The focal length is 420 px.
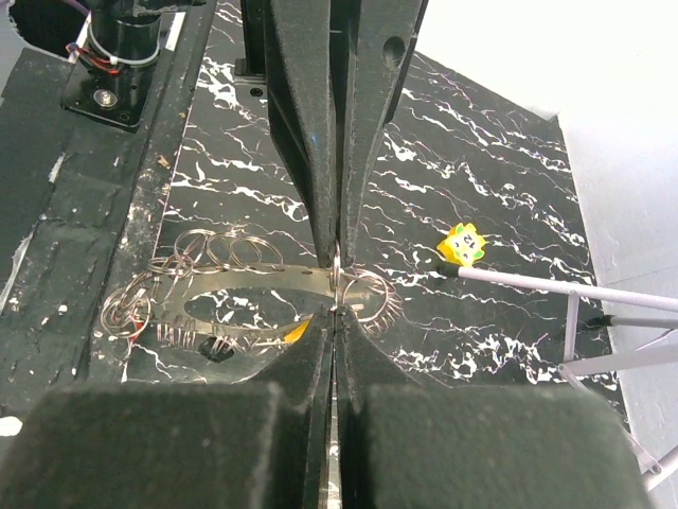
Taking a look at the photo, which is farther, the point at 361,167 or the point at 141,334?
the point at 141,334

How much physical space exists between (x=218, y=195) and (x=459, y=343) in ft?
1.11

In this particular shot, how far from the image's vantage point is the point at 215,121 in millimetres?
470

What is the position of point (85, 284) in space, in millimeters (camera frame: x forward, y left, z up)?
(353, 218, -22)

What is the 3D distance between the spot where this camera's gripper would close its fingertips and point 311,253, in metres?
0.32

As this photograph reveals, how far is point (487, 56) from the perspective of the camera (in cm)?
77.5

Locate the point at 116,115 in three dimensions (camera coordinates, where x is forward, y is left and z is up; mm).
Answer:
(413, 224, 144)

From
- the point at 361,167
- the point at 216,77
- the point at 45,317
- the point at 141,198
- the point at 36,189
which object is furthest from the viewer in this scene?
the point at 216,77

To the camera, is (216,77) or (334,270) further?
(216,77)

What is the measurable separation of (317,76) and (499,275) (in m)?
0.42

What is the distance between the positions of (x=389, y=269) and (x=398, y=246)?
3.9cm

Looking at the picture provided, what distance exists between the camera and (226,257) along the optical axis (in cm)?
41.7

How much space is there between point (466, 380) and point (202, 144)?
413mm

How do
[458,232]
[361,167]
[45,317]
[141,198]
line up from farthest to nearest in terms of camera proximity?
1. [458,232]
2. [141,198]
3. [45,317]
4. [361,167]

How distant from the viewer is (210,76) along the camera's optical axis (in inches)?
19.19

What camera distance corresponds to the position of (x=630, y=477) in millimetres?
29

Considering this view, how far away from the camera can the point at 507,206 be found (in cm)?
67.6

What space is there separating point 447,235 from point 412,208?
0.06 meters

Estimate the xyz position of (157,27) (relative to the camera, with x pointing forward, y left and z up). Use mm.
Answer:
(410, 182, 231)

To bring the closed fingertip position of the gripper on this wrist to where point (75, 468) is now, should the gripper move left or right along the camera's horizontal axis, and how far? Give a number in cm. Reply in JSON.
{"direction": "left", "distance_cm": 1.7}

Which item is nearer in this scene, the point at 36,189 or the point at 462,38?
the point at 36,189

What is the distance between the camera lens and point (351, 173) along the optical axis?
0.494 feet

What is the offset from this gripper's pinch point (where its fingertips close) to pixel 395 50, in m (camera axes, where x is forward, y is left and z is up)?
(-0.010, -0.020, 0.090)

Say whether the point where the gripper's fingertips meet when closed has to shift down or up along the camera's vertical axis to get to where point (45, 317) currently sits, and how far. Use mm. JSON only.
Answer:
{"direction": "down", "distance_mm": 28}

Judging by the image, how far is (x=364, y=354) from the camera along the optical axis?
9.6 cm

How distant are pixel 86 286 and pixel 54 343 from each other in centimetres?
5.1

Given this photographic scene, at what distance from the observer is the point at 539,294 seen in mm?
635
